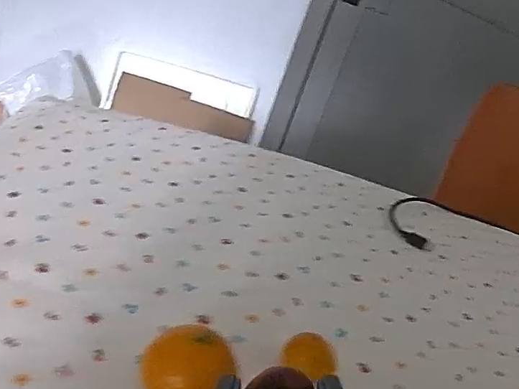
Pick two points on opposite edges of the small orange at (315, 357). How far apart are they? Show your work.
Actual size: about 2.8 cm
Endpoints: (286, 342), (336, 369)
Apparent size = sqrt((336 - 286)^2 + (369 - 342)^2) = 57 px
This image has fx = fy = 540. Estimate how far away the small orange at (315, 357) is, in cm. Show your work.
Depth = focal length * actual size / apparent size = 540 * 2.8 / 57 = 26.5 cm
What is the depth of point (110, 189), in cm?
35.6
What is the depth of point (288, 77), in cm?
161.9
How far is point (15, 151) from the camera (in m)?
0.354
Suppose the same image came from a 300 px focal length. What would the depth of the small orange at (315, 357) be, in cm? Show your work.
Depth = focal length * actual size / apparent size = 300 * 2.8 / 57 = 14.7 cm
